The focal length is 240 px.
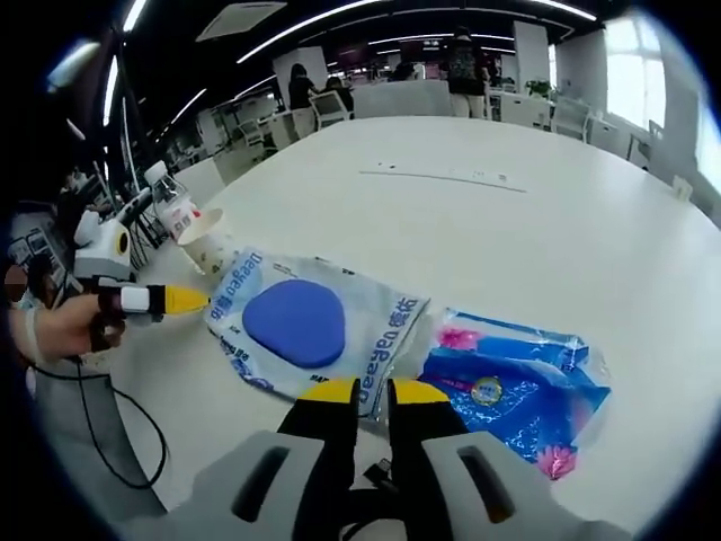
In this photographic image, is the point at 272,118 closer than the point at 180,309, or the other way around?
the point at 180,309

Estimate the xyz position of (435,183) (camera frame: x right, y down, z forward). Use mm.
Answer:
(97, -139, 334)

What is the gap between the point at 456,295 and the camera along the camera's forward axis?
0.628 feet

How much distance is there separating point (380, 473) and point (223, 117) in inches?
223.49

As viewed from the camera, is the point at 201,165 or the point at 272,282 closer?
the point at 272,282

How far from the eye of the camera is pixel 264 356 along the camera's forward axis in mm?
175

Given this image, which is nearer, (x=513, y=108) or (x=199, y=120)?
(x=513, y=108)

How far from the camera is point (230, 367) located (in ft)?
0.581

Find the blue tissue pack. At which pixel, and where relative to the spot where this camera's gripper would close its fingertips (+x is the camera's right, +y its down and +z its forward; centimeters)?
(513, 389), offset (7.3, 1.3, -1.6)

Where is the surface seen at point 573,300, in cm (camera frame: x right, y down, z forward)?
(18.5, 2.4, 15.8)

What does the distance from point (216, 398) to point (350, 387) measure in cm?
15.3

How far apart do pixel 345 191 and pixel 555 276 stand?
0.317m

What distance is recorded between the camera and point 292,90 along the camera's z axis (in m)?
2.404

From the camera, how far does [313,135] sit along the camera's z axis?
79.2 cm

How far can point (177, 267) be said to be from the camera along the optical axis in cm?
32.4

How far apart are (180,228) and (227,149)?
5.057 m

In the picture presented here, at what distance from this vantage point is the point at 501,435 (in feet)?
0.322

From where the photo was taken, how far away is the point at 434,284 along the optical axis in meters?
0.204
